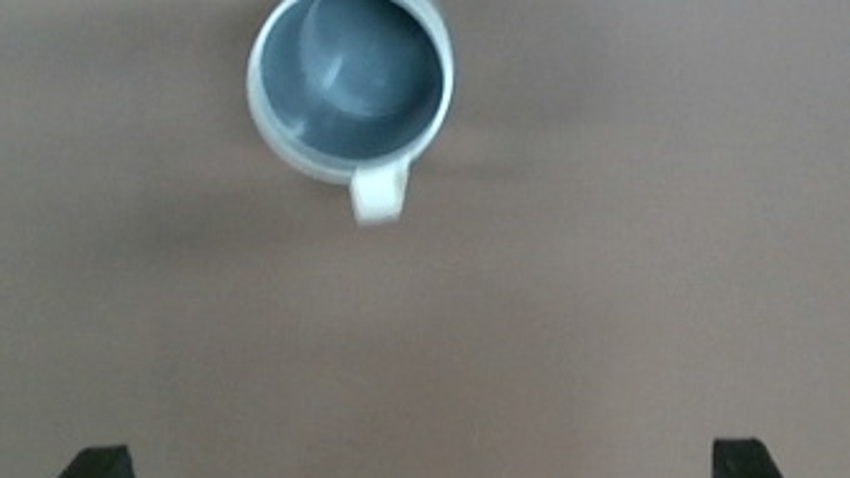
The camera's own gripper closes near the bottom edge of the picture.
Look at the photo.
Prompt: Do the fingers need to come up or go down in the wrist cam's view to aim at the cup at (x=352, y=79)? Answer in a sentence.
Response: In the wrist camera frame, the gripper points at the cup at (x=352, y=79) by going up.

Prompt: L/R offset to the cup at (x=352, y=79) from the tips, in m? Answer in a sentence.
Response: Compared with the fingertips, the cup at (x=352, y=79) sits off to the side by 0.054 m to the left.

